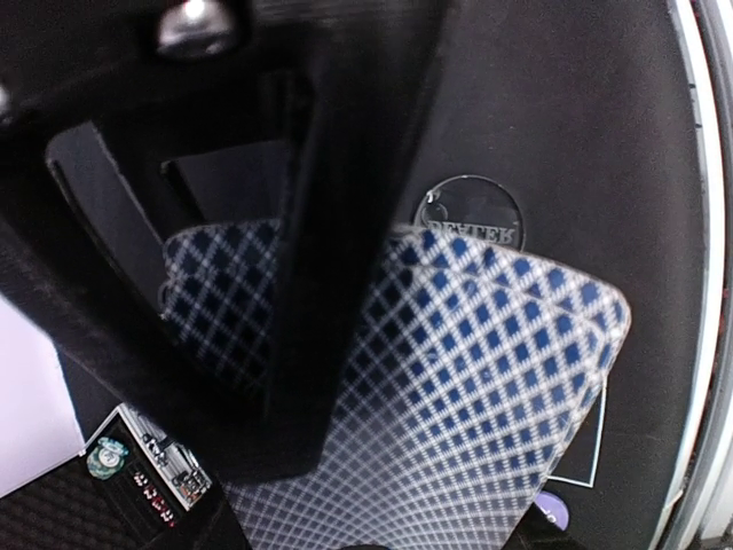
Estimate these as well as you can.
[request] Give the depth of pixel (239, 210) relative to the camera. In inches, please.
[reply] 10.2 inches
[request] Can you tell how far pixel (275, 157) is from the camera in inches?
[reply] 9.5 inches
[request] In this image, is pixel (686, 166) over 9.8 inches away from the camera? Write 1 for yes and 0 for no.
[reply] 0
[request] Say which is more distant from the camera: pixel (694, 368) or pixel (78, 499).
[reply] Pixel (78, 499)
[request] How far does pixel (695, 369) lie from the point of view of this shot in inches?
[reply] 5.8 inches
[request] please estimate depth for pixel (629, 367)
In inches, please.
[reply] 6.7 inches
